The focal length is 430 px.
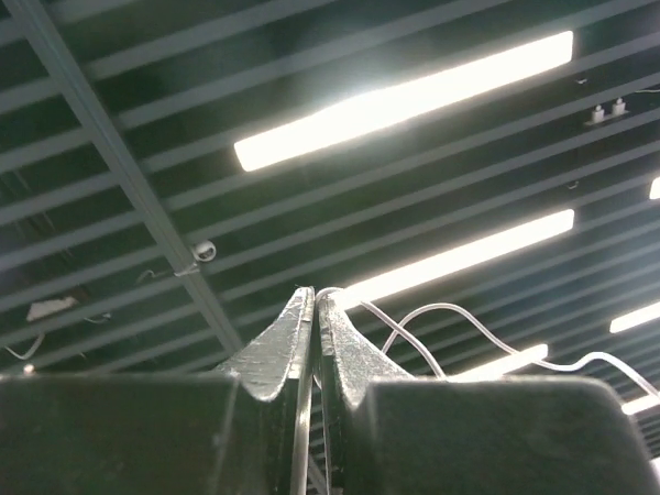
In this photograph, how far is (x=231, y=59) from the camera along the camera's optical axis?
1193 mm

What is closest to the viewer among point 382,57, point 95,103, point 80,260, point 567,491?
point 567,491

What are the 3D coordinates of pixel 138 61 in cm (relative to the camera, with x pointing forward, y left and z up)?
(112.3, 50.9, 49.4)

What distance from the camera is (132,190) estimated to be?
1.286m

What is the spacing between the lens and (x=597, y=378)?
8.302 ft

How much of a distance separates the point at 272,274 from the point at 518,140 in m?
1.057

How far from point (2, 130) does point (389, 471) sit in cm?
146.9

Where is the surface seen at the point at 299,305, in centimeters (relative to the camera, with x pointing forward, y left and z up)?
(12.1, 0.8, -1.6)

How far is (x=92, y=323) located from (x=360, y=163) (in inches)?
44.83

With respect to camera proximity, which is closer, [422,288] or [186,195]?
[186,195]

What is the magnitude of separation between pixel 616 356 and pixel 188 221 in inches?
103.49

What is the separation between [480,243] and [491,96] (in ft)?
2.037

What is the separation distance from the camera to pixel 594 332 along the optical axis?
7.989 ft

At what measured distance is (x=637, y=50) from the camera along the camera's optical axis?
1478 mm

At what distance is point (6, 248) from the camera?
1.320 m

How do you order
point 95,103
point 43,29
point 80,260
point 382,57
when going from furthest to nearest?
1. point 80,260
2. point 382,57
3. point 95,103
4. point 43,29

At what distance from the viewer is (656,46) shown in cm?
152.1

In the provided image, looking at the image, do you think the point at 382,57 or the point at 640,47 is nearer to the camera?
the point at 382,57

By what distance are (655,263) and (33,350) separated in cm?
284.6

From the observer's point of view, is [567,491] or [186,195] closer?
[567,491]

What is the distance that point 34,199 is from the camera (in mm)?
1248

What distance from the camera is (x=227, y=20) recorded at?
1129 mm

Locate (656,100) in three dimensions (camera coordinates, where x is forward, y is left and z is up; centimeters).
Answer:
(170.4, -128.5, 57.8)
